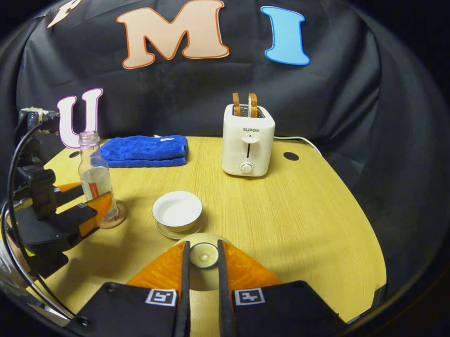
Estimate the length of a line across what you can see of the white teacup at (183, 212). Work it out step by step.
True size ~ 8.5 cm
Edges: (155, 221), (202, 206)
Apparent size = sqrt((202 - 155)**2 + (221 - 206)**2) = 49 px
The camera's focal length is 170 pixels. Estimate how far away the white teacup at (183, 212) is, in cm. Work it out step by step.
Distance = focal length * true size / apparent size = 170 * 8.5 / 49 = 29.5 cm
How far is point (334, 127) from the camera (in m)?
0.51
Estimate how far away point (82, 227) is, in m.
0.17
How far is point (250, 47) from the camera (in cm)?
42.2
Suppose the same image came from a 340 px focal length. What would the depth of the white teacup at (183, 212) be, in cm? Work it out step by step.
Distance = focal length * true size / apparent size = 340 * 8.5 / 49 = 59.0 cm
